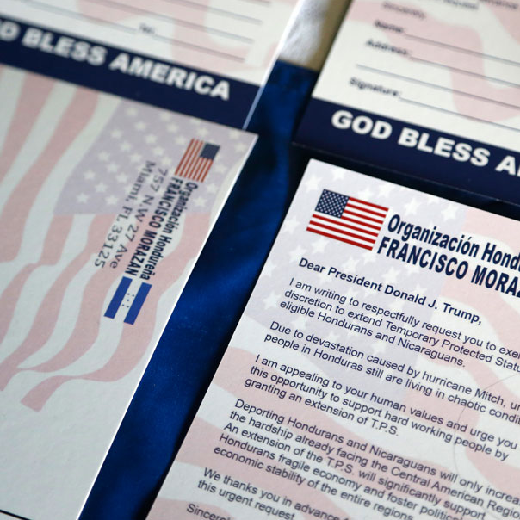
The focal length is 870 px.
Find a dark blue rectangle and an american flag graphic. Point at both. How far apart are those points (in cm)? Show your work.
Dark blue rectangle: pixel (483, 174), depth ≈ 24.7 cm
American flag graphic: pixel (348, 219), depth ≈ 24.6 cm
Difference in the image plane ≈ 4.0 cm
Depth difference = 24.7 − 24.6 = 0.1 cm
Distance = √(difference in the image plane² + depth difference²) = √(4.0² + 0.1²) = 4.0 cm
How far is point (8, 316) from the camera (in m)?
0.244
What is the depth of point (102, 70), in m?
0.267
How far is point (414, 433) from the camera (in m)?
0.227
